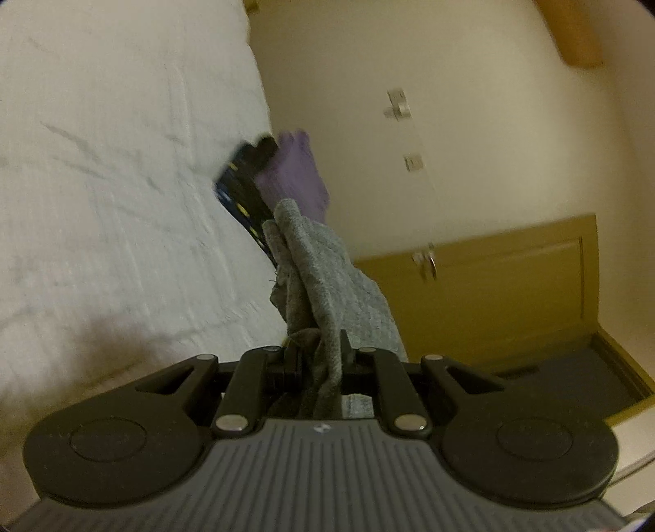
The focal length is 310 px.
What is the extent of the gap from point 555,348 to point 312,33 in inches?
96.41

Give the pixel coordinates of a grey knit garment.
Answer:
(323,270)

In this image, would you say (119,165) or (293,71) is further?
(293,71)

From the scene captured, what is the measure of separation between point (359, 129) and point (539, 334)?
5.390 ft

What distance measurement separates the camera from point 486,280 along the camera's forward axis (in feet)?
5.07

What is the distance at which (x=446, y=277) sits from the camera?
160.1 centimetres

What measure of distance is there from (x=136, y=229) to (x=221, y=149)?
0.35 metres

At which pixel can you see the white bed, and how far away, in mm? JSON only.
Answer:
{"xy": [123, 184], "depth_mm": 405}

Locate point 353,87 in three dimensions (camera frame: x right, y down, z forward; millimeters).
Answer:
(186, -1030, 1527)

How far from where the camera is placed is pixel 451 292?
1.61 metres

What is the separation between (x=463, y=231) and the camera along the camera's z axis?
161.3 cm

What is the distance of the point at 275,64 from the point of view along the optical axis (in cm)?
156.2

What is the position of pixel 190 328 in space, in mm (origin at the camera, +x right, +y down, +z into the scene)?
(-223, 102, 489)

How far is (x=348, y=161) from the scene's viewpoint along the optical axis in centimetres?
166.0

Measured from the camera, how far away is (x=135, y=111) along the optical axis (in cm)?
42.8

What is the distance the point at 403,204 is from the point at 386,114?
51.9cm

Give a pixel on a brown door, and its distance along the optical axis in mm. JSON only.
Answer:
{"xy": [511, 282], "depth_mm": 1502}

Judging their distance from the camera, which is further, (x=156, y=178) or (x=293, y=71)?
(x=293, y=71)

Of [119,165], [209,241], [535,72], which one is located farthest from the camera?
[535,72]

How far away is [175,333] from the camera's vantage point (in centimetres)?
45.6
